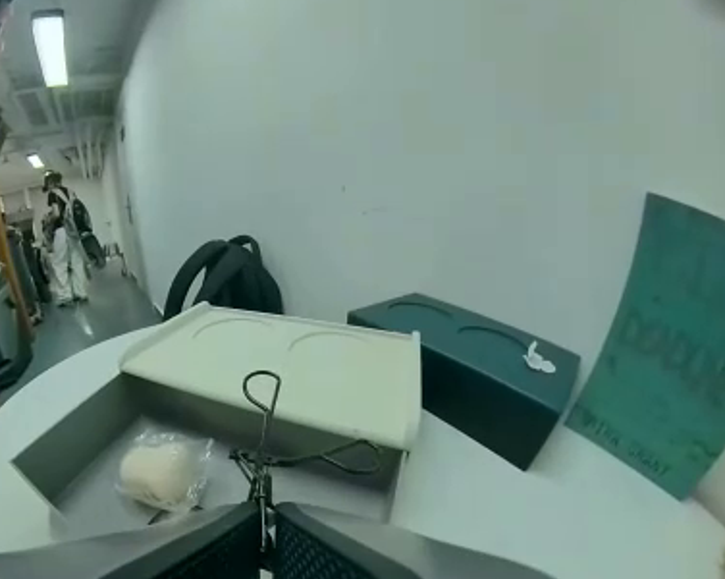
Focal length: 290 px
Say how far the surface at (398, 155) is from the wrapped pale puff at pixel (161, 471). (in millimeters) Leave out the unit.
481
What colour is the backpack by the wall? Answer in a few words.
Black or very dark
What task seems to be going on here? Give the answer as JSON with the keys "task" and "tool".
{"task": "handling a plastic-wrapped item in an open box on a table", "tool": "gripper"}
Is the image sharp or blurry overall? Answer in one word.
Blurry
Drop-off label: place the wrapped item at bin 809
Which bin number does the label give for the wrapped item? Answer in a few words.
Bin 809
